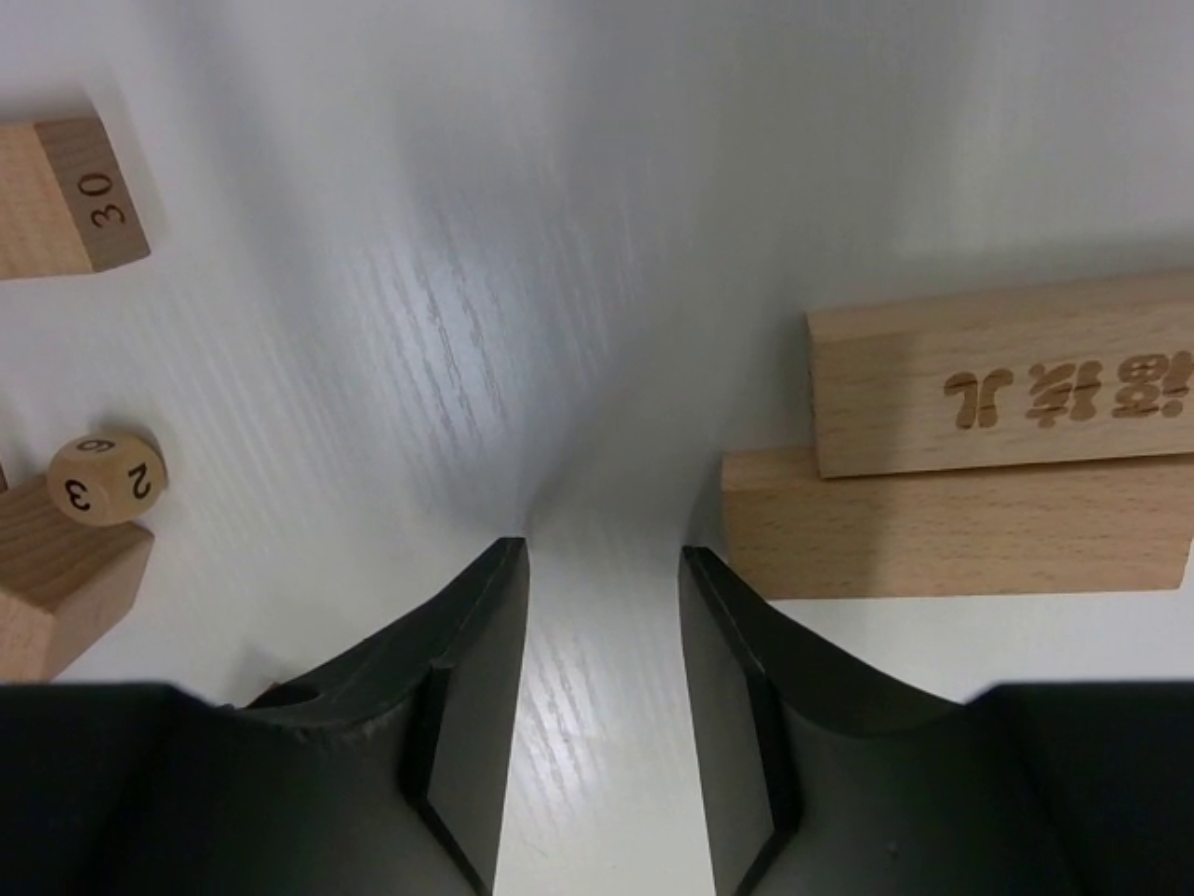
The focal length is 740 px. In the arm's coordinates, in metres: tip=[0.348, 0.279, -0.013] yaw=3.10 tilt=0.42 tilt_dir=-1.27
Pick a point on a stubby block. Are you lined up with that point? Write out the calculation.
Stubby block: pixel (105, 476)
Spot straight below the gripper: (599, 552)
Offset right in the image ≈ -0.100 m
Offset up in the image ≈ 0.017 m
Image right, in the arm's axes = (cos(yaw), sin(yaw)) = (cos(3.10), sin(3.10)) = (-0.999, 0.042)
Image up, in the arm's axes = (-sin(yaw), cos(yaw)) = (-0.042, -0.999)
Move = offset right * image right + offset up * image up = -0.100 * (-0.999, 0.042) + 0.017 * (-0.042, -0.999) = (0.099, -0.021) m
New position = tip + move = (0.348, 0.279) + (0.099, -0.021) = (0.447, 0.258) m
Length of the move = sqrt(0.099^2 + (-0.021)^2) = 0.101 m
Lined up (within 0.02 m)? 0.101 >= 0.02, so no
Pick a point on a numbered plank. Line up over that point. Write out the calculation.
Numbered plank: pixel (1071, 372)
Spot straight below the gripper: (599, 552)
Offset right in the image ≈ 0.074 m
Offset up in the image ≈ 0.049 m
Image right, in the arm's axes = (cos(yaw), sin(yaw)) = (cos(3.10), sin(3.10)) = (-0.999, 0.042)
Image up, in the arm's axes = (-sin(yaw), cos(yaw)) = (-0.042, -0.999)
Move = offset right * image right + offset up * image up = 0.074 * (-0.999, 0.042) + 0.049 * (-0.042, -0.999) = (-0.076, -0.046) m
New position = tip + move = (0.348, 0.279) + (-0.076, -0.046) = (0.272, 0.233) m
Length of the move = sqrt((-0.076)^2 + (-0.046)^2) = 0.089 m
Already lined up (within 0.02 m)? 0.089 >= 0.02, so no
